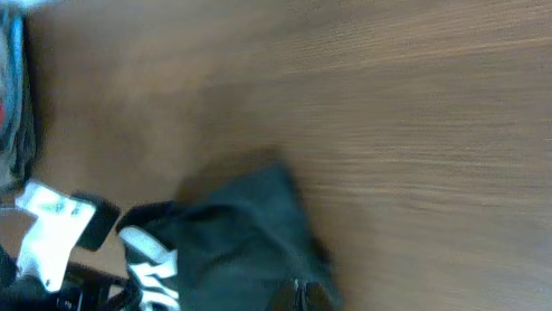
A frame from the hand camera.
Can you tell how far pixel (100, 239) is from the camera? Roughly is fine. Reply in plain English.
It's 32cm away.
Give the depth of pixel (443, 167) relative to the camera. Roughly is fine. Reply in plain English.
Close to 24cm.
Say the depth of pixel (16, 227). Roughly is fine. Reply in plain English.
I'd say 61cm.
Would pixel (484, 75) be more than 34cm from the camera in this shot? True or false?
False
